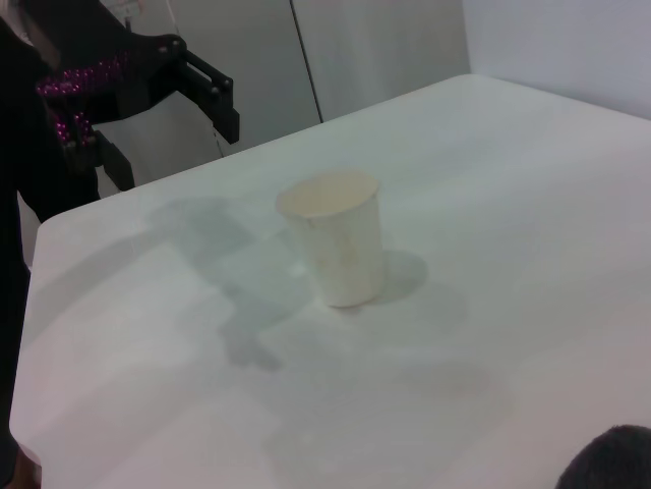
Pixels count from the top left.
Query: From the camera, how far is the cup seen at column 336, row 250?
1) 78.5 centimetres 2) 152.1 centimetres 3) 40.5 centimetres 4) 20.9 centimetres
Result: 3)
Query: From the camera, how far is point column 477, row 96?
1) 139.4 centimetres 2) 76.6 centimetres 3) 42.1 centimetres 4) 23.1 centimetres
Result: 2)
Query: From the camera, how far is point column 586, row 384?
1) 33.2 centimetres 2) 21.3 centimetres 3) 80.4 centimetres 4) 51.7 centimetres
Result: 1)
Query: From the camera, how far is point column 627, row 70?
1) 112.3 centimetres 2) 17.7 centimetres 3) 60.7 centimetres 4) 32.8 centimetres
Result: 3)
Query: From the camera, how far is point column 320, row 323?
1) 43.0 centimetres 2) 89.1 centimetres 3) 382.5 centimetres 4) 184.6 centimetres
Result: 1)
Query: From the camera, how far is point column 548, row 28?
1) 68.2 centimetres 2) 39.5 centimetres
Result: 1)
